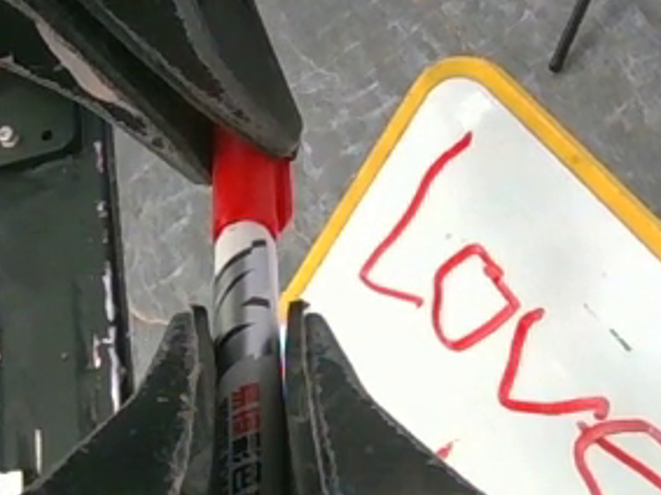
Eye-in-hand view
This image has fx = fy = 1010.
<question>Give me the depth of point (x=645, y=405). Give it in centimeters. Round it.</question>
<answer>26 centimeters</answer>
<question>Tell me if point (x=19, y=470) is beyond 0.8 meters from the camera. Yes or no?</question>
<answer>no</answer>
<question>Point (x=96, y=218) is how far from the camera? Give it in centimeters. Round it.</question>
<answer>49 centimeters</answer>
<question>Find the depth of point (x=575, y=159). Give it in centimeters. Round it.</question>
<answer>27 centimeters</answer>
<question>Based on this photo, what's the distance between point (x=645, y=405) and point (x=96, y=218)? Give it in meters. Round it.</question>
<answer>0.30 meters</answer>
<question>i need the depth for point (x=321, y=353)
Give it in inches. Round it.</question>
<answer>5 inches</answer>
